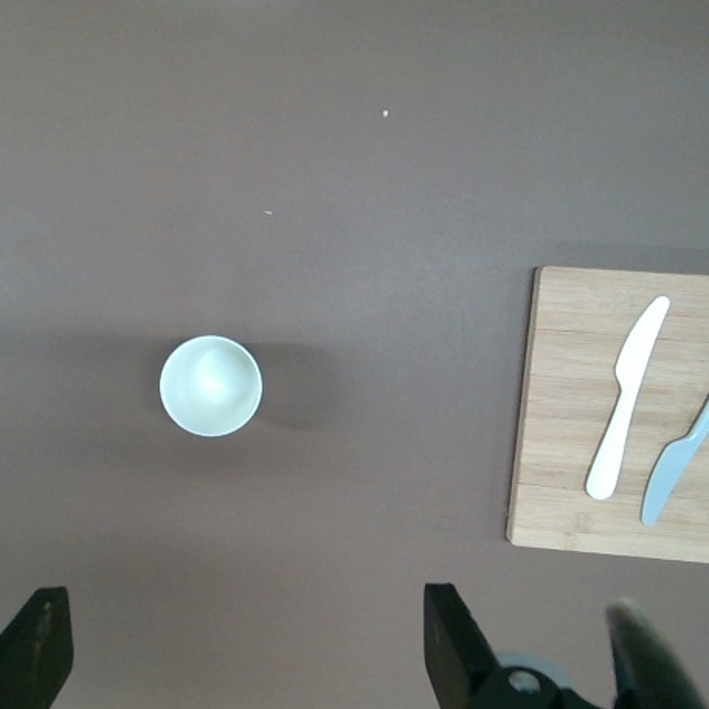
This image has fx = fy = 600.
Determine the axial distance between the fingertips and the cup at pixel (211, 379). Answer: Approx. 0.368 m
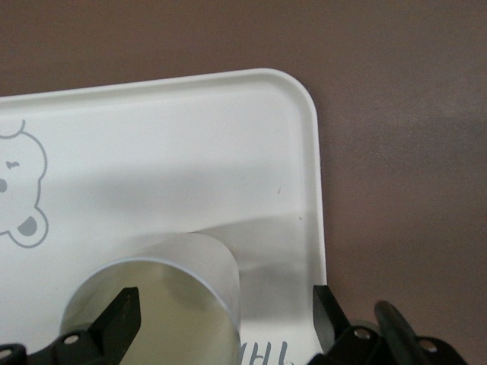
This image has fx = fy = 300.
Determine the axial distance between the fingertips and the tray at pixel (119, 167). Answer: Approx. 0.044 m
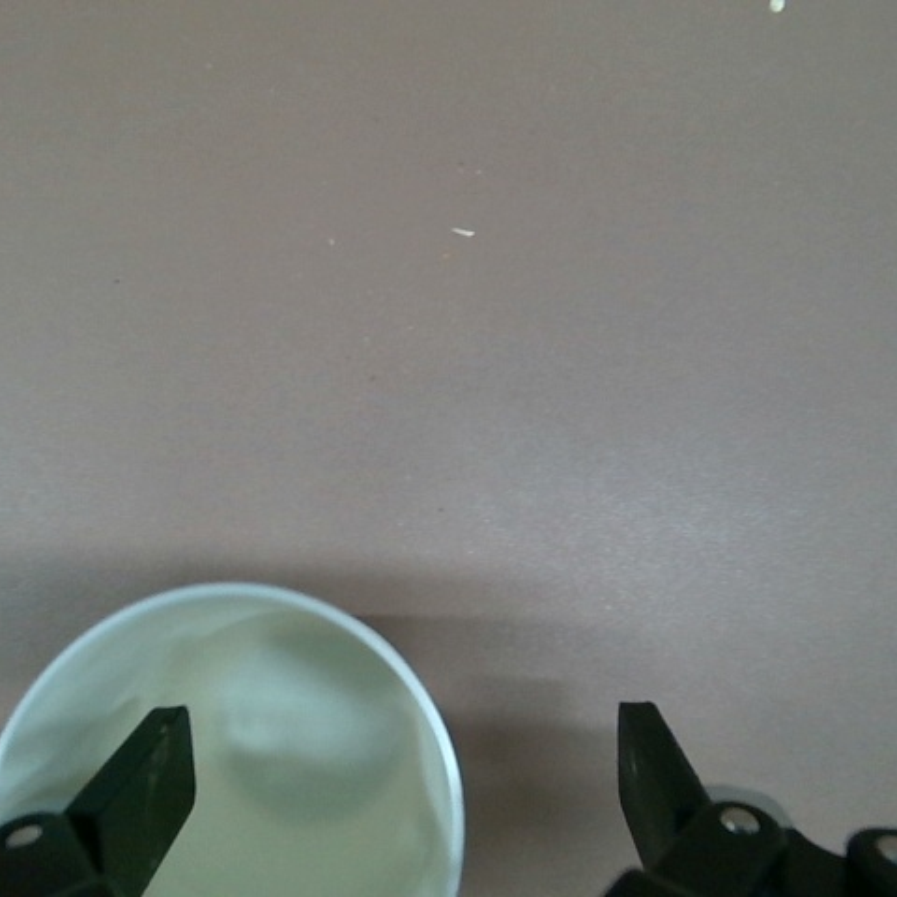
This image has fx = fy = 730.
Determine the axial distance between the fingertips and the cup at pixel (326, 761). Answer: Approx. 0.022 m
